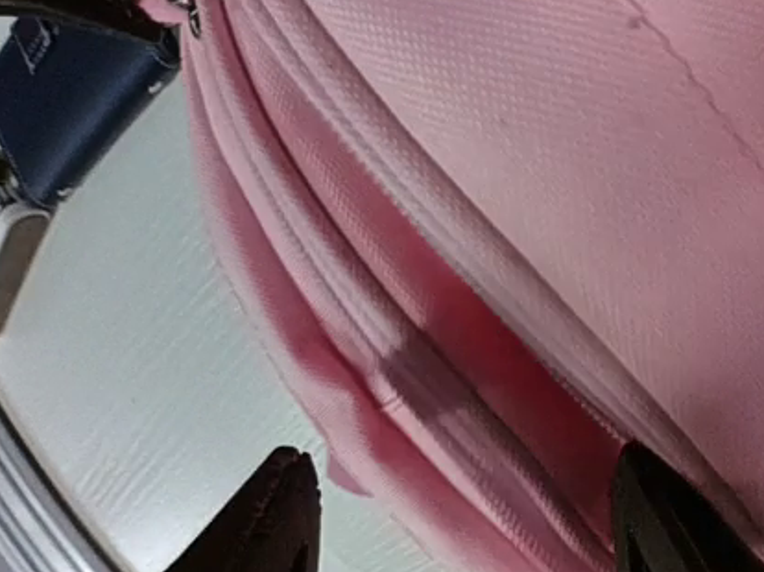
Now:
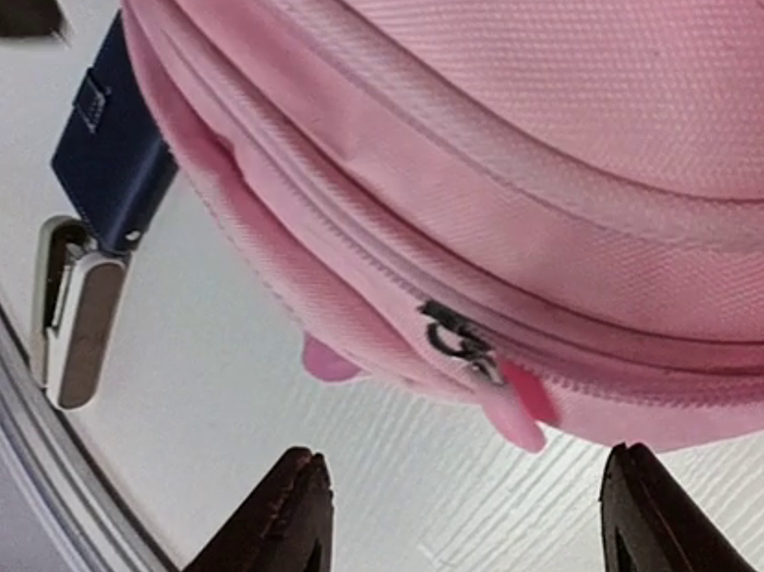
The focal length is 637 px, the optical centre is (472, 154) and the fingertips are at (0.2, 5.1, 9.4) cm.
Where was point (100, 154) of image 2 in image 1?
[37, 97]
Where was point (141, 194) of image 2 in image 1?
[80, 150]
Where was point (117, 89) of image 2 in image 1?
[66, 32]
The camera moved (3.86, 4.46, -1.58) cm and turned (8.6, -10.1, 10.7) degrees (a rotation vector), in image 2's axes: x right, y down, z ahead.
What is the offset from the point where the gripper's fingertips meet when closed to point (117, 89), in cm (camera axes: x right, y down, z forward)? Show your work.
In image 1: (66, 32)
Lens distortion: large, but it has little effect on this depth
Without the rotation = (66, 32) rotated by (-8.6, 10.1, -10.7) degrees = (206, 195)
Shift in y = 195 − 89 = 106 px
Pixels from centre = 195 − 154 = 41 px
Depth = (focal length × move down − pixels from centre × move ahead) / shift = (637 × 4.46 − 41 × (-1.58)) / 106 = (2841.02 − (-64.78)) / 106 = 2905.8 / 106 = 27.4 cm
Right of the camera ≈ -17.1 cm
Down from the camera ≈ -3.1 cm
Offset = (right, down, depth) − fingertips = (-17.1, -3.1, 27.4) − (0.2, 5.1, 9.4) = (-17.3, -8.2, 18.0) cm
Between the fingers? no
